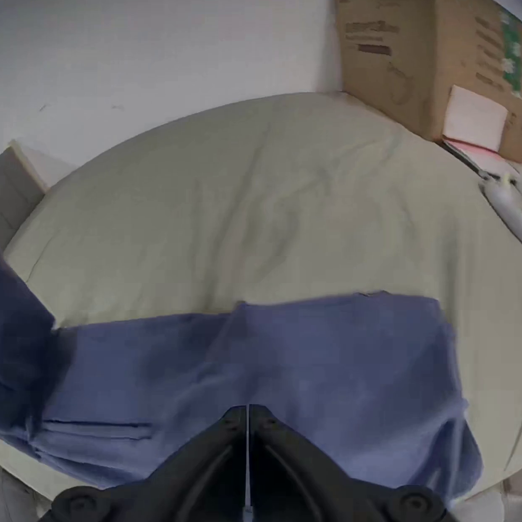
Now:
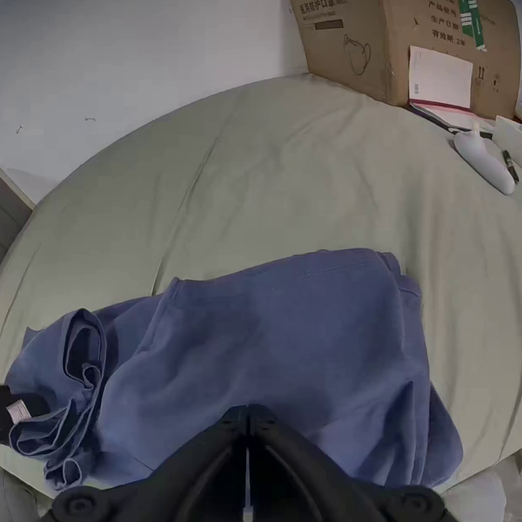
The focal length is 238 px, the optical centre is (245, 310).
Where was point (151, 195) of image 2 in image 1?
[191, 200]
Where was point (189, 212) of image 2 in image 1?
[237, 227]
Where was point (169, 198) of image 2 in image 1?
[213, 208]
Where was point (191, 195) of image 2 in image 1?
[237, 209]
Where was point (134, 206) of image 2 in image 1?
[171, 209]
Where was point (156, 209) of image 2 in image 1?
[198, 217]
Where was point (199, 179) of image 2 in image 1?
[245, 192]
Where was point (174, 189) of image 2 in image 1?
[218, 198]
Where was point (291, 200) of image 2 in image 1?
[343, 232]
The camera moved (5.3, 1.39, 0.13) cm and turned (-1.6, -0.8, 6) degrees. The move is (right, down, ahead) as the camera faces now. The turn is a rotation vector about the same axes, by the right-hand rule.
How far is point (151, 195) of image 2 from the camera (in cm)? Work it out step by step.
Match in image 1: (191, 200)
Lens distortion: too large to triangulate
Depth: about 33.5 cm
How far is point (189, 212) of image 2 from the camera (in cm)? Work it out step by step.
Match in image 1: (237, 227)
Lens distortion: too large to triangulate
Depth: about 27.5 cm
